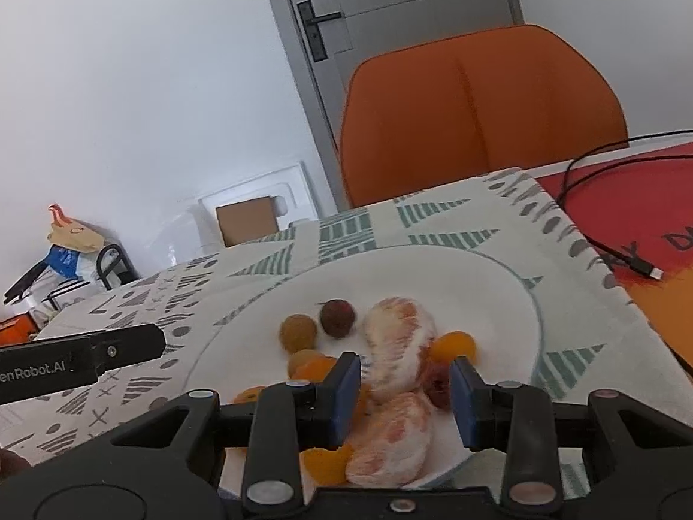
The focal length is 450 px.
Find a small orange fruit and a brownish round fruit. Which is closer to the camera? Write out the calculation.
Small orange fruit: pixel (448, 341), depth ≈ 23.8 cm
Brownish round fruit: pixel (298, 330), depth ≈ 28.6 cm
Comparison: 23.8 < 28.6
Answer: small orange fruit
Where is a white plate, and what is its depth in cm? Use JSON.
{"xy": [468, 292], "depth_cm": 27.0}
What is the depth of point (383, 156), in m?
0.684
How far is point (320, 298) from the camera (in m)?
0.312
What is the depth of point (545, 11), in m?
1.275
